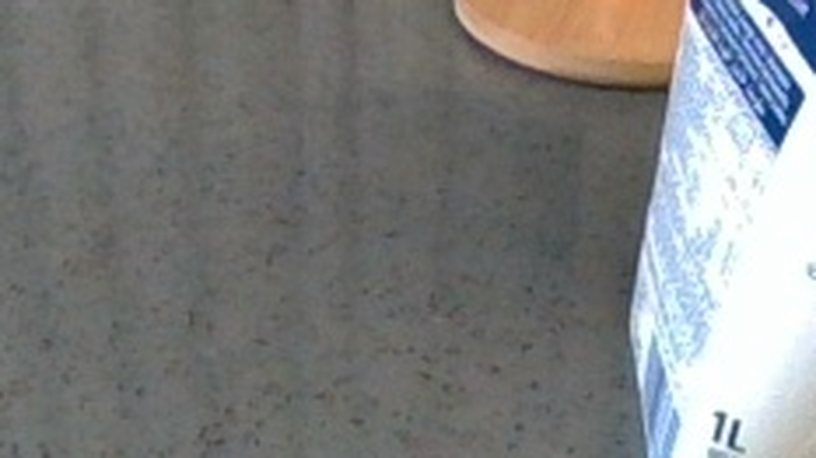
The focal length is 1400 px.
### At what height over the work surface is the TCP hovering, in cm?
15.2 centimetres.

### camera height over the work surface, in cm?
22.0 centimetres.

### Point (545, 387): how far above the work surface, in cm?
0.0 centimetres.

